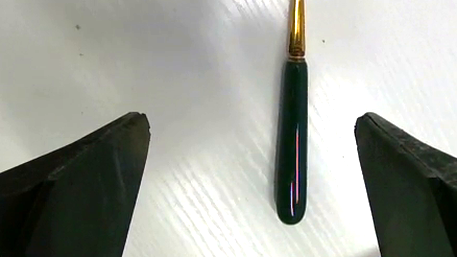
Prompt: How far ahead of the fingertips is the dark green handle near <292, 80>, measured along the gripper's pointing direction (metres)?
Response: 0.036m.

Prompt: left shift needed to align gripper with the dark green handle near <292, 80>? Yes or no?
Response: No.

